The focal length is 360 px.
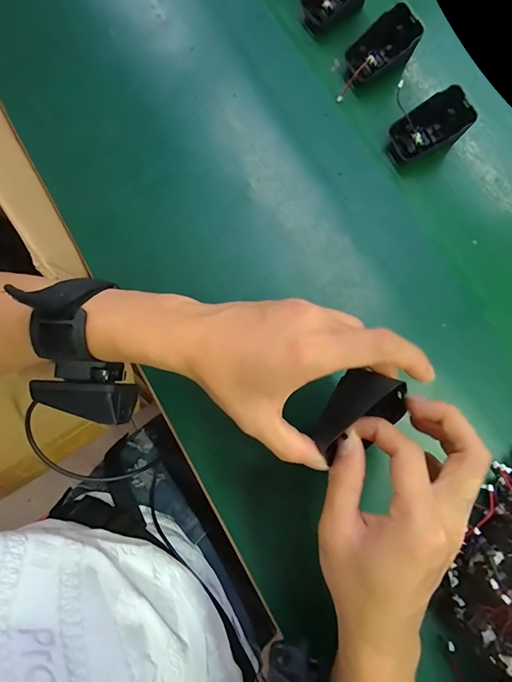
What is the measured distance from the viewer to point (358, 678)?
0.210 metres

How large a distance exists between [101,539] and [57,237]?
0.304 m

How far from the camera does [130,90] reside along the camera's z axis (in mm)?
372

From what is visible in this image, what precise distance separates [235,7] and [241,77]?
95 mm

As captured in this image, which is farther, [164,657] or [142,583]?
[142,583]

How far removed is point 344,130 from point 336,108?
0.026 meters

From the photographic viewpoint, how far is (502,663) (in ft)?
0.832

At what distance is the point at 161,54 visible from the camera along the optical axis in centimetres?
37.9

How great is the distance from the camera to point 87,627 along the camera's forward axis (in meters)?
0.281

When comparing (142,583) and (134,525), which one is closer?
(142,583)

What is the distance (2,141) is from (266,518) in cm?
44.3

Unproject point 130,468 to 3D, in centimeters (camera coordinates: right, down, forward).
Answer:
(-15.0, 15.2, 43.2)

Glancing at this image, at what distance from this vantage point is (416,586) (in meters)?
0.189

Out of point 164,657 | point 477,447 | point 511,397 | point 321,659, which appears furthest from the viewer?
point 511,397

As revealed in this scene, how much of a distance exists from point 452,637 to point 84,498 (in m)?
0.386

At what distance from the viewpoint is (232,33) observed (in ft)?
1.277

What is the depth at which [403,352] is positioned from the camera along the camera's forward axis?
193 mm

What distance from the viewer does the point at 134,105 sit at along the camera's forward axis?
0.369 meters

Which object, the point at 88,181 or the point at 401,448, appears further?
the point at 88,181

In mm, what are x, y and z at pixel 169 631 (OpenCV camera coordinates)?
(-76, 257, 320)

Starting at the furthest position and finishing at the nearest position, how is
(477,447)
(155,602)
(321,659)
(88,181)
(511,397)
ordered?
1. (511,397)
2. (88,181)
3. (155,602)
4. (321,659)
5. (477,447)

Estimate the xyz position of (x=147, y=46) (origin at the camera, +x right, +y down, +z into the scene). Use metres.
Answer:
(-0.114, -0.311, 0.382)

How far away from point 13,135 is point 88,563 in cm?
43.4
